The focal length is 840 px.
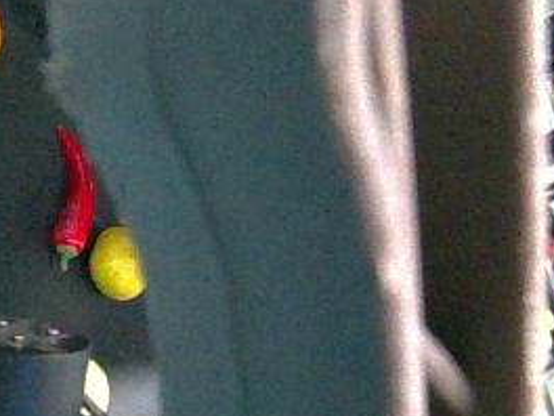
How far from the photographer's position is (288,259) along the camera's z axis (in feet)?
0.18

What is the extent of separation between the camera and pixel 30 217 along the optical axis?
0.74 m

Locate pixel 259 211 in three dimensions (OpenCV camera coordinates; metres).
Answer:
(-0.001, 0.000, 0.055)

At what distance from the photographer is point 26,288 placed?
2.318 ft

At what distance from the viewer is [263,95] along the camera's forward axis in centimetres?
5.4

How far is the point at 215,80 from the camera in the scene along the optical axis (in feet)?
0.18

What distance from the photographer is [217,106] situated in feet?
0.18

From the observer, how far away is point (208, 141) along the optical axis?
0.181 ft

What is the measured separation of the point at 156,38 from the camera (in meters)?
0.06

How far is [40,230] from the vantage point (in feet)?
2.47
